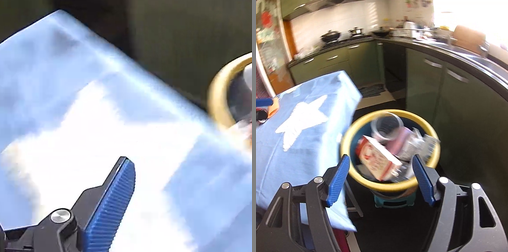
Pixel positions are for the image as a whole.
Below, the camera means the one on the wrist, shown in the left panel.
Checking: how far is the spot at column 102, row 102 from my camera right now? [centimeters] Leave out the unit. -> 31.3
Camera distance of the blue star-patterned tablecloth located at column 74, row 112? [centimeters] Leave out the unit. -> 31.0
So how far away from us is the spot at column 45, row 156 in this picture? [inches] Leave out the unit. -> 11.0
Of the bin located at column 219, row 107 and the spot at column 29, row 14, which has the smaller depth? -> bin located at column 219, row 107
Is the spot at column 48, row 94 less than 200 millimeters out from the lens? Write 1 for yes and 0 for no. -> 0
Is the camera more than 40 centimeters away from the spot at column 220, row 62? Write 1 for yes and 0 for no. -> 1
